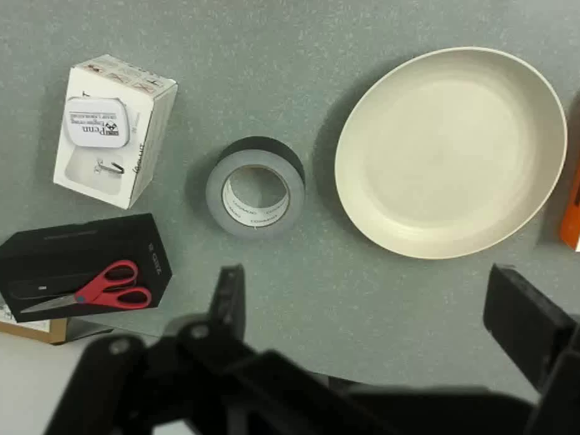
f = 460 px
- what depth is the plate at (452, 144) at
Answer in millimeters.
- It's about 540 millimeters away.
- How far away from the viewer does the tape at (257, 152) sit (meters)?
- Somewhere near 0.513 meters.
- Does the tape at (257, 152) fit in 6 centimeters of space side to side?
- nope
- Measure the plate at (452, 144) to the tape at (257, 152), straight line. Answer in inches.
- approx 9.0 inches
